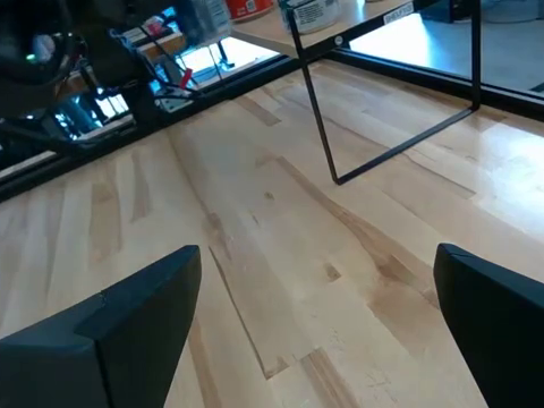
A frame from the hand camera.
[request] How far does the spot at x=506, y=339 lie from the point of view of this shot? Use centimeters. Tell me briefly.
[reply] The spot at x=506, y=339 is at a depth of 8.2 centimeters.
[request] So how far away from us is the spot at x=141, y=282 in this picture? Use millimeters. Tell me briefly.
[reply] Along the camera's viewing axis, the spot at x=141, y=282 is 79 millimeters out.
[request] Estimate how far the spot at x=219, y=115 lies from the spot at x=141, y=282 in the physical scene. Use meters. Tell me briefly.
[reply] The distance of the spot at x=141, y=282 from the spot at x=219, y=115 is about 0.628 meters.
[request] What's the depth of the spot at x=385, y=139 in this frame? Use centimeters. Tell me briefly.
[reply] The camera is separated from the spot at x=385, y=139 by 43.6 centimeters.
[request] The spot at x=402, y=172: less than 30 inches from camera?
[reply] Yep.
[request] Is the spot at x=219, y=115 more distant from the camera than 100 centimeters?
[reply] Nope.
